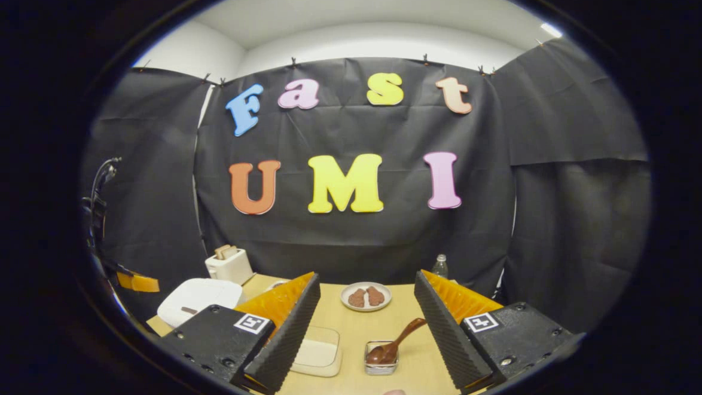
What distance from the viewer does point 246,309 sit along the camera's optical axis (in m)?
0.077

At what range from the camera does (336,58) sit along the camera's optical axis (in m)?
0.924

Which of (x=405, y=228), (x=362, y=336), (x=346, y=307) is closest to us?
(x=362, y=336)

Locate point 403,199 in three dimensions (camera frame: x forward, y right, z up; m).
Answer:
(0.873, 0.243, -0.009)

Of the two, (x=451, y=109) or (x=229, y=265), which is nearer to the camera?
(x=229, y=265)

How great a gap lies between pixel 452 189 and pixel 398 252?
0.434 meters

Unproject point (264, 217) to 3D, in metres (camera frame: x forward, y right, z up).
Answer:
(0.916, -0.445, -0.116)

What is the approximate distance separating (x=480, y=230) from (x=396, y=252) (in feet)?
1.518

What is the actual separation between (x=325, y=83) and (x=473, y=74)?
3.293 feet

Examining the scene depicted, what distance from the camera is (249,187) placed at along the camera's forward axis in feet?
3.013

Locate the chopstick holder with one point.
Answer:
(381,363)

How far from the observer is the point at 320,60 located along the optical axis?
929mm

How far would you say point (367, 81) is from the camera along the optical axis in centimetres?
92.1

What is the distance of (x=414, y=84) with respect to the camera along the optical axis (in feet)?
2.956

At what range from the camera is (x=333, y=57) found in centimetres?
94.0

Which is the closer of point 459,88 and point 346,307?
point 346,307

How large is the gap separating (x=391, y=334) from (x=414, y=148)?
89.5 centimetres

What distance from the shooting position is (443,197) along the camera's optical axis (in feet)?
2.769
